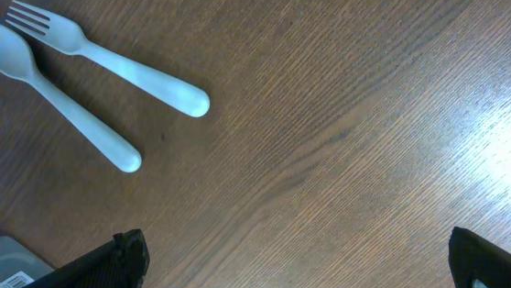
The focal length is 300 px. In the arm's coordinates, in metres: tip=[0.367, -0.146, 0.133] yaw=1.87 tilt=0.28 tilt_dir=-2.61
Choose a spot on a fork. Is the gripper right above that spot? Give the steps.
Fork: at (61, 36)
Where the gripper would land: (303, 154)
Error right in the picture ≈ -0.184 m
Error up in the picture ≈ 0.090 m
Picture right, in the arm's axes = (cos(yaw), sin(yaw)) = (cos(1.87), sin(1.87)) = (-0.295, 0.956)
Picture up, in the arm's axes = (-sin(yaw), cos(yaw)) = (-0.956, -0.295)
Move = error right * picture right + error up * picture up = -0.184 * (-0.295, 0.956) + 0.090 * (-0.956, -0.295) = (-0.032, -0.202) m
New position = tip + move = (0.367, -0.146) + (-0.032, -0.202) = (0.335, -0.348) m
Distance to move = sqrt((-0.032)^2 + (-0.202)^2) = 0.205 m
Lined up (within 0.02 m)? 0.205 >= 0.02, so no
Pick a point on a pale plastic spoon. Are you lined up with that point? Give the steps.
Pale plastic spoon: at (16, 60)
Where the gripper would land: (303, 154)
Error right in the picture ≈ -0.222 m
Error up in the picture ≈ 0.072 m
Picture right, in the arm's axes = (cos(yaw), sin(yaw)) = (cos(1.87), sin(1.87)) = (-0.295, 0.956)
Picture up, in the arm's axes = (-sin(yaw), cos(yaw)) = (-0.956, -0.295)
Move = error right * picture right + error up * picture up = -0.222 * (-0.295, 0.956) + 0.072 * (-0.956, -0.295) = (-0.003, -0.233) m
New position = tip + move = (0.367, -0.146) + (-0.003, -0.233) = (0.364, -0.379) m
Distance to move = sqrt((-0.003)^2 + (-0.233)^2) = 0.233 m
Lined up (within 0.02 m)? 0.233 >= 0.02, so no
